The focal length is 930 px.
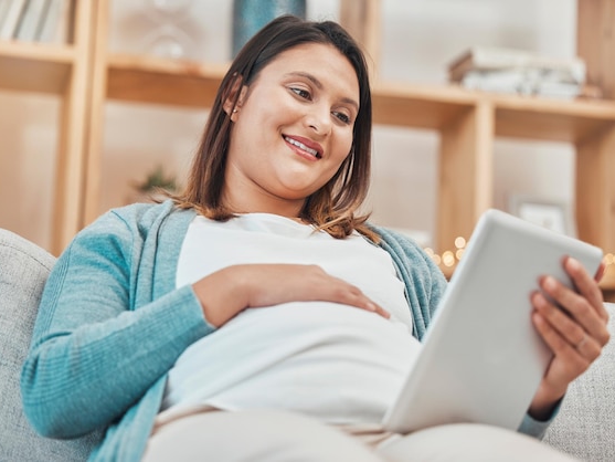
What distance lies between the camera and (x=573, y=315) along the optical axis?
41.3 inches

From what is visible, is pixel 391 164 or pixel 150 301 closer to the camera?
pixel 150 301

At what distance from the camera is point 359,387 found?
43.0 inches

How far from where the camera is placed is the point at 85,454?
125 cm

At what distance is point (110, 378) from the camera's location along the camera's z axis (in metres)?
1.08

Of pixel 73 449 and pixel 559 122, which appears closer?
pixel 73 449

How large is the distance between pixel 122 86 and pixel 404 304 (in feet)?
4.50

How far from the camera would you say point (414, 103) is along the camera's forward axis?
8.26ft

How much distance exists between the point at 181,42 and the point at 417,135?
77 centimetres

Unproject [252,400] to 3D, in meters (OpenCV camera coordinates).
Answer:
(-0.06, 0.19, 1.07)

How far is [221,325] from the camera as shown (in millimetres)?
1131

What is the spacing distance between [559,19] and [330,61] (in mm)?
1598

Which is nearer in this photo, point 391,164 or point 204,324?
point 204,324

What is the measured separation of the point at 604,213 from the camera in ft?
8.76

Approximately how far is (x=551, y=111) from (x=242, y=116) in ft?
4.23

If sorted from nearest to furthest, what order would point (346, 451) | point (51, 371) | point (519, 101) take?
point (346, 451)
point (51, 371)
point (519, 101)

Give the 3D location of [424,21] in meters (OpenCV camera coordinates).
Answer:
(0.35, -0.63, 2.82)

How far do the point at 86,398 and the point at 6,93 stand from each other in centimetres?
163

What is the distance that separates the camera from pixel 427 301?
1452mm

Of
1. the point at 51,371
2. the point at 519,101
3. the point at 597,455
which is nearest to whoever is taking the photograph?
the point at 51,371

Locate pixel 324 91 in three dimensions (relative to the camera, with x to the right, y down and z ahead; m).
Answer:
(0.03, -0.22, 1.49)

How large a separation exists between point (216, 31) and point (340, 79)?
1224 mm

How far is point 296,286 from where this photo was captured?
1.16 m
